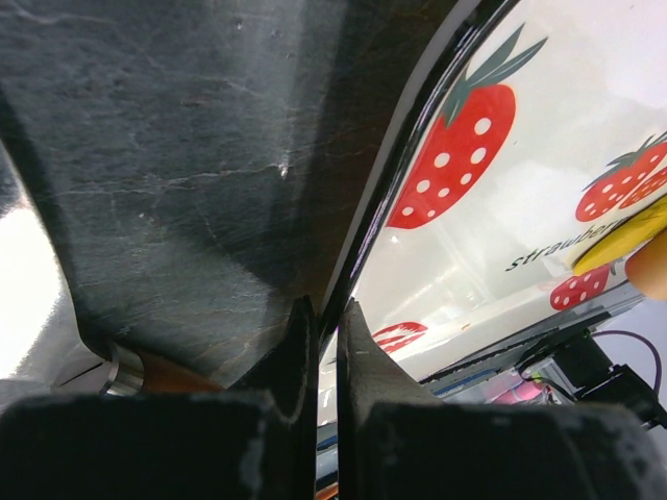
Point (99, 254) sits 4 inches from the camera.
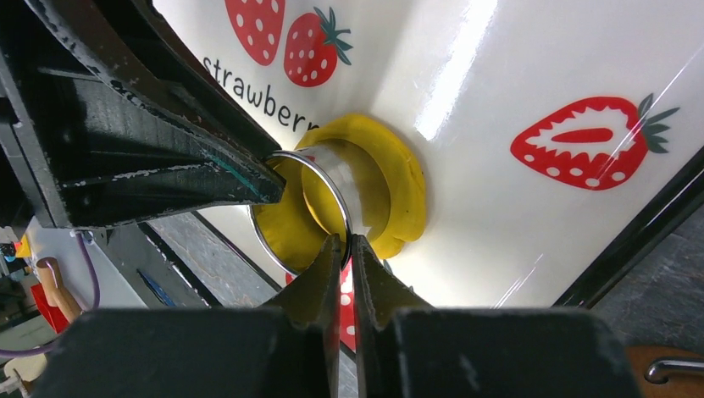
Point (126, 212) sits 6 inches from the camera.
